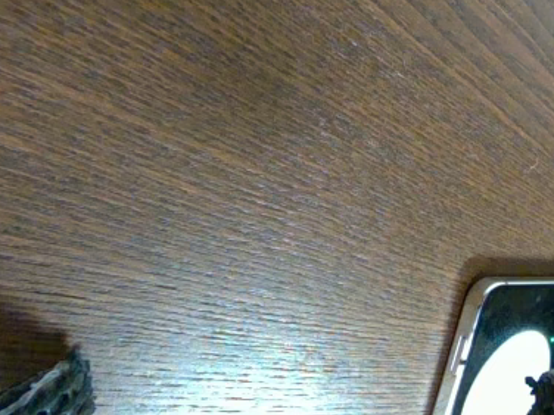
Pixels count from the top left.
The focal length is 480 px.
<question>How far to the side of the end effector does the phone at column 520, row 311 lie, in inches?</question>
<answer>2.9 inches to the right, more or less.</answer>
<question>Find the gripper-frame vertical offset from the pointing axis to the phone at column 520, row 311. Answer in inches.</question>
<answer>Go 1.3 inches down.</answer>
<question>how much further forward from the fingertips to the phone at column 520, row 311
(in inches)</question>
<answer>2.9 inches.</answer>
